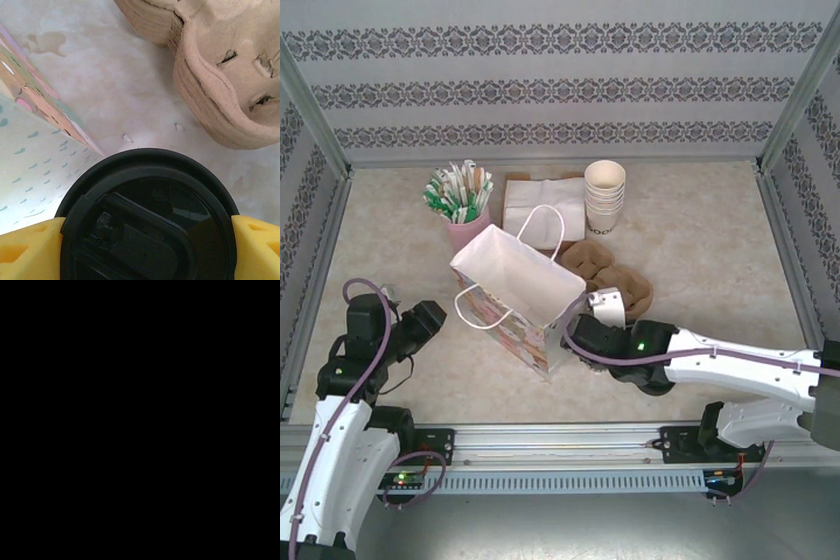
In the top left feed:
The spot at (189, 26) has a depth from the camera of 152 mm.
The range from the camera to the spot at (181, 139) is 219 mm.
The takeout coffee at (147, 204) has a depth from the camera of 87 mm.
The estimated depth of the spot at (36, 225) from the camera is 83 mm.
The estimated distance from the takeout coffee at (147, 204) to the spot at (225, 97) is 87 mm.
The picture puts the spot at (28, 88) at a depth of 81 mm.
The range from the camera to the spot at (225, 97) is 138 mm.
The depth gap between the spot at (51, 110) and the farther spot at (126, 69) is 139 mm.
